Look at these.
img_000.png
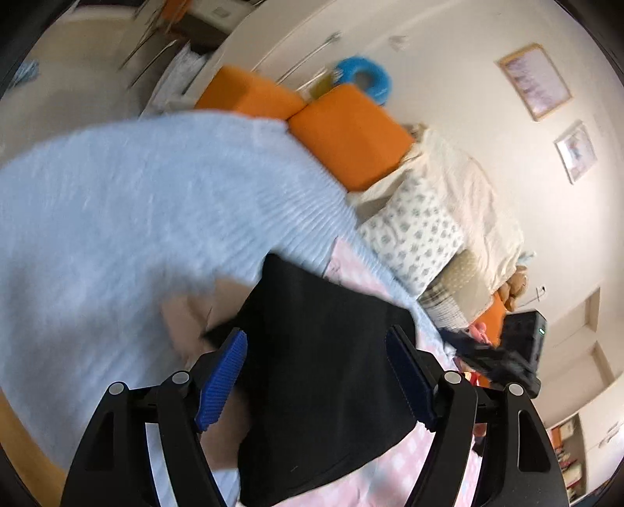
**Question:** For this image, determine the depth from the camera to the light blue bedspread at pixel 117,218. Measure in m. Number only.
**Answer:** 0.219

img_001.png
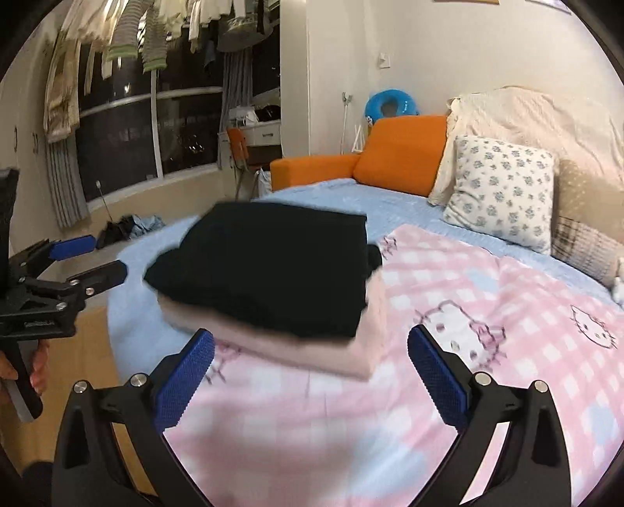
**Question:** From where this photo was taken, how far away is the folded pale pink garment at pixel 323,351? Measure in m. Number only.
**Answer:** 0.243

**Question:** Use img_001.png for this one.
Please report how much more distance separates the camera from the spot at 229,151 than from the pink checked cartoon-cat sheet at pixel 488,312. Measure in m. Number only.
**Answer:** 1.727

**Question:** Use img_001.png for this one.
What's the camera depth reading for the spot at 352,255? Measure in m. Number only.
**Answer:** 0.260

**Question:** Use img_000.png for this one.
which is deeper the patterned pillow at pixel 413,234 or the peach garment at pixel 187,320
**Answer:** patterned pillow

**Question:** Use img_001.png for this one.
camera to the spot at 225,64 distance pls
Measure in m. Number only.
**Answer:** 1.760

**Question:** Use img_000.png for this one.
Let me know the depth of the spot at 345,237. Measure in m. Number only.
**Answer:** 0.734

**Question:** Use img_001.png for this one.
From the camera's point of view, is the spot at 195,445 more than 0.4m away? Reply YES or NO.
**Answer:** NO.

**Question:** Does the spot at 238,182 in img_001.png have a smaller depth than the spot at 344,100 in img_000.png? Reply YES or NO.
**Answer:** NO.

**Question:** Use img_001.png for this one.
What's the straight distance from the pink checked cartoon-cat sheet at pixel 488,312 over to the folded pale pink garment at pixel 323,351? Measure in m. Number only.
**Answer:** 0.320

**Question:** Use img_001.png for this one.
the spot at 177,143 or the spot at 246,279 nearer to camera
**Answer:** spot at 246,279

